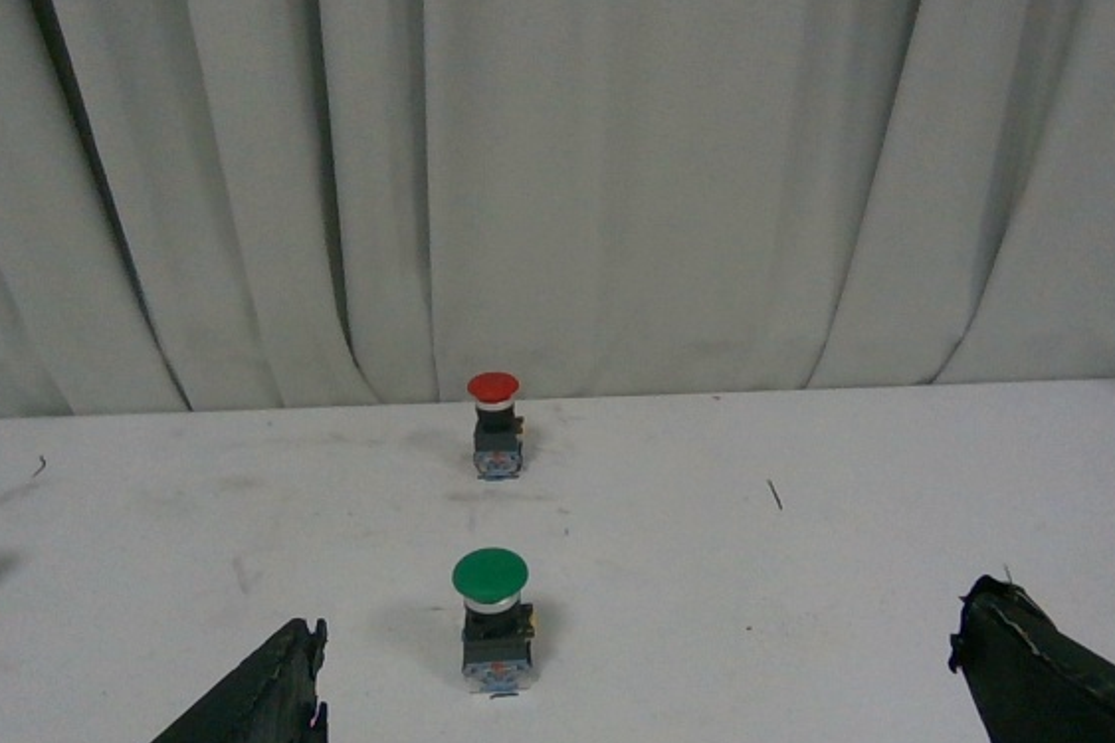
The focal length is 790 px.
With fingers that open to 1.6 centimetres, is the green button at (488, 575) too wide for the gripper to close around it?
[1] No
[2] Yes
-> 2
To get to the green button at (488, 575), which way along the depth axis does the red-capped button at (492, 387) move, closer to the camera or farther from it?
[1] closer
[2] farther
-> 1
As the frame is displayed, does the red-capped button at (492, 387) sit down or up from the green button at (488, 575)?
[1] up
[2] down
-> 1
